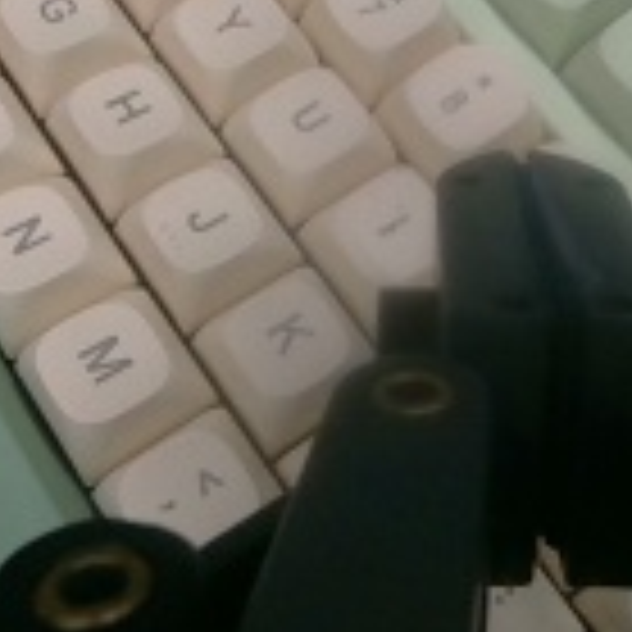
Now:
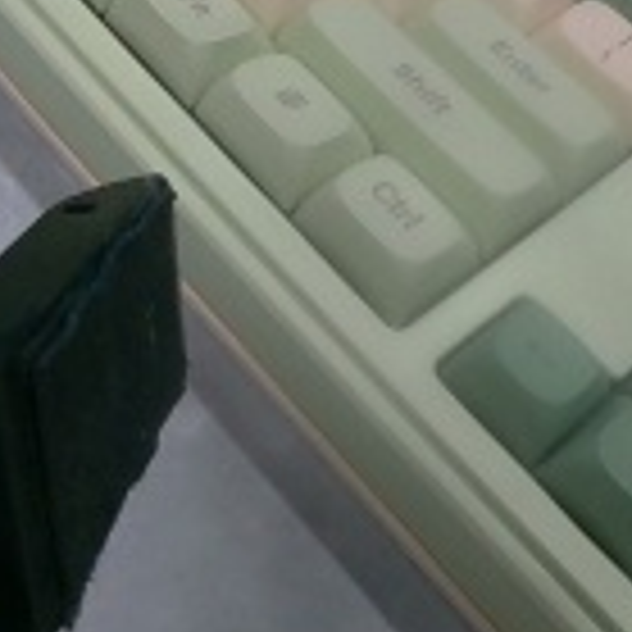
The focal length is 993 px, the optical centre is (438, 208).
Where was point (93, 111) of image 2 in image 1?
out of view
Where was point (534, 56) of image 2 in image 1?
out of view
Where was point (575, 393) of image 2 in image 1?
out of view
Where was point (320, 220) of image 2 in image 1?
out of view
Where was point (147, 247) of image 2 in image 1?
on the gripper
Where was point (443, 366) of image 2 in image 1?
out of view
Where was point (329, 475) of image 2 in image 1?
out of view
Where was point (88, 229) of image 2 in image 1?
on the gripper
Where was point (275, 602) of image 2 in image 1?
out of view
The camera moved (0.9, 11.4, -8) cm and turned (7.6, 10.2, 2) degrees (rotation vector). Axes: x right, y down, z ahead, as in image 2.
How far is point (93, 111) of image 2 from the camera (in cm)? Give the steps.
Match in image 1: out of view, so can't triangulate
Depth by eye: about 14.8 cm
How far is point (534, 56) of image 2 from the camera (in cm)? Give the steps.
Match in image 1: out of view, so can't triangulate
Depth by eye: about 16.7 cm
